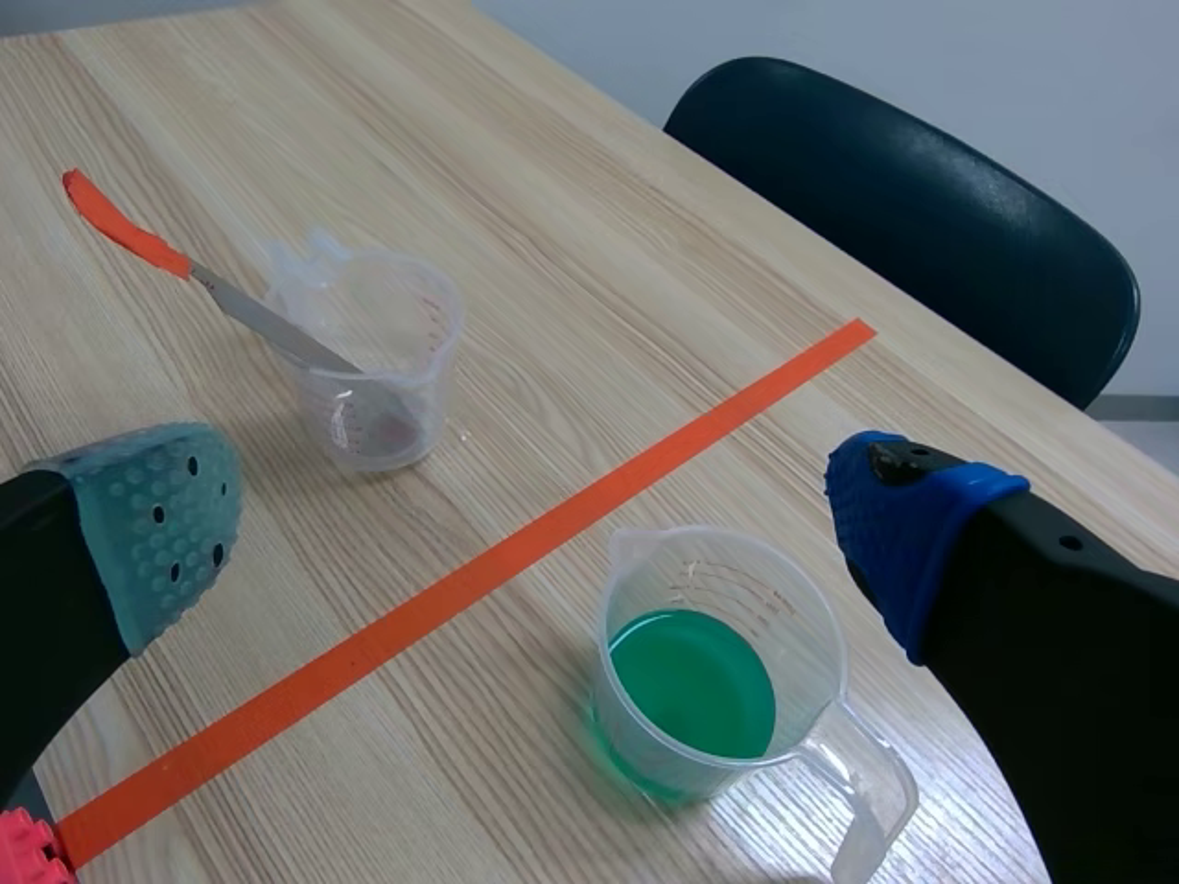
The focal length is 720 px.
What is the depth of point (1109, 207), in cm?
116.1
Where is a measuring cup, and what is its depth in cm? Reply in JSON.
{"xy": [378, 304], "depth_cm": 38.5}
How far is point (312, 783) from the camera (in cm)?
28.8
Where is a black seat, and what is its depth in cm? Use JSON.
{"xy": [910, 201], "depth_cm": 59.2}
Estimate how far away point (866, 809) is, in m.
0.249
